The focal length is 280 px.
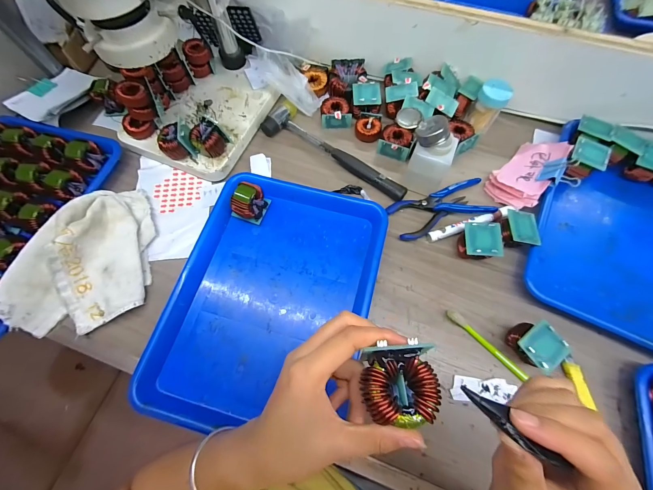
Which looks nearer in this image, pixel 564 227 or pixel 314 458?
pixel 314 458

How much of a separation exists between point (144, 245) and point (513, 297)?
1.722 ft

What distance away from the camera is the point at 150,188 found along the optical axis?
0.46 m

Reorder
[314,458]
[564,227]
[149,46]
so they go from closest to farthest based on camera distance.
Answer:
[314,458], [149,46], [564,227]

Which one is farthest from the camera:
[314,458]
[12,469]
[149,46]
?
[12,469]

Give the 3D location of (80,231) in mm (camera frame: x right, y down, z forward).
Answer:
(-321, -18, 368)

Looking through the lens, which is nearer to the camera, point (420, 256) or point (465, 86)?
point (420, 256)

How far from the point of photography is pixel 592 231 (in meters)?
0.43

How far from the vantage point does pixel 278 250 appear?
1.361 ft

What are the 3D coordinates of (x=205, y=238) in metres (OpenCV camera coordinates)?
(-0.170, -0.009, 0.398)

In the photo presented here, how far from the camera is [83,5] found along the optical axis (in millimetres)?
270

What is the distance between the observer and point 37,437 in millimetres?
1192

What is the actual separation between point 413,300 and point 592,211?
1.053 ft

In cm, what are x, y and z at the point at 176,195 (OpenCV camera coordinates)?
(-24.2, -8.0, 45.4)

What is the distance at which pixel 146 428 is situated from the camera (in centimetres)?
104.8

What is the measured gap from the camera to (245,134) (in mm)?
465

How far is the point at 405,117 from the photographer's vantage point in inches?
14.89

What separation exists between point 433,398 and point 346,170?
1.196 ft

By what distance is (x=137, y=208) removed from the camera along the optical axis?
0.43 metres

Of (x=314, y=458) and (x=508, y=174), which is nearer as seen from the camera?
(x=314, y=458)

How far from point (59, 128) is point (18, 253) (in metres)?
0.23

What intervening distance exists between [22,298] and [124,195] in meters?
0.18

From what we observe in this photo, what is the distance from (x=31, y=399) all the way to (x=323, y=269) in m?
1.58
